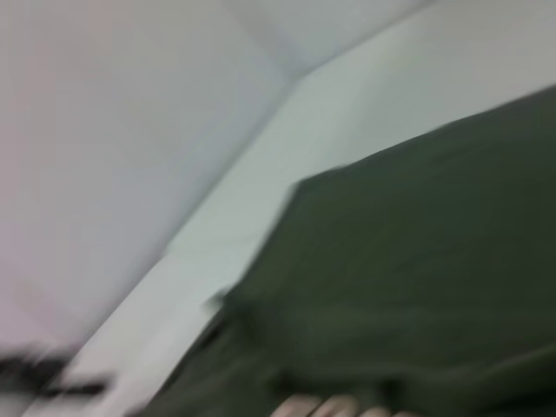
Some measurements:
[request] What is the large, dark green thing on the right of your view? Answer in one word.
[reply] cloth
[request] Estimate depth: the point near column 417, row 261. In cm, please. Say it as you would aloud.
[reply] Forty-three centimetres.
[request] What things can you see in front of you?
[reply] dark green cloth, white surface, pale wall
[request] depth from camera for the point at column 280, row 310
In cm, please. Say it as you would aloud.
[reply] Fifty-two centimetres.
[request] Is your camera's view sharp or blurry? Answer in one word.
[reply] blurry
